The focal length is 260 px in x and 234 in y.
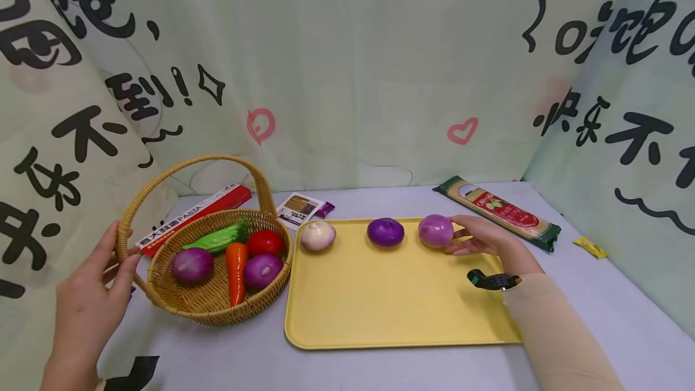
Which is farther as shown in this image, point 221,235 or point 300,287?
point 221,235

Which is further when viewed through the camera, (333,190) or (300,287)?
(333,190)

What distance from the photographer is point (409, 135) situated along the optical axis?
0.650m

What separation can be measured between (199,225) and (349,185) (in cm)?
39.1

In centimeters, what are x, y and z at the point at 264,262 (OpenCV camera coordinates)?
(-13.5, 13.7, 48.7)

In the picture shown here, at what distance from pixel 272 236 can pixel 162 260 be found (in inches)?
8.07

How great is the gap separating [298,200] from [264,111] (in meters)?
0.255

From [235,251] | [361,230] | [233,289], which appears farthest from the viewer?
[361,230]

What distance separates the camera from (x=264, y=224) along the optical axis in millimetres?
584

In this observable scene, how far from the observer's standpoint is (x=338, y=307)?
467mm

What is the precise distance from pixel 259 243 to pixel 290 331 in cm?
19.0

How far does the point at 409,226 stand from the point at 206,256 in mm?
434

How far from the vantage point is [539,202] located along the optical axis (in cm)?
70.8

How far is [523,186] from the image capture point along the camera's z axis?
0.761m

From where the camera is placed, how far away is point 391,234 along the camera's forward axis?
55.7cm

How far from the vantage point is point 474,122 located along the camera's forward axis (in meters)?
0.644

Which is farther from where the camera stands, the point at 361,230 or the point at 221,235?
the point at 361,230

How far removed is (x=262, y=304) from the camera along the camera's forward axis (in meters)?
0.461

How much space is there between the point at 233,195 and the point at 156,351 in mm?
393

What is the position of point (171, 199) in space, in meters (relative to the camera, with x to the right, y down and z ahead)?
(-0.434, 0.013, 0.689)

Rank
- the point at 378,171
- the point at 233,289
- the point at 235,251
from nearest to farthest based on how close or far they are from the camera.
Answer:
the point at 233,289
the point at 235,251
the point at 378,171

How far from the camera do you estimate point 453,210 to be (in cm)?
65.6

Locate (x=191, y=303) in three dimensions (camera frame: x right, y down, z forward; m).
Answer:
(-0.268, 0.221, 0.485)
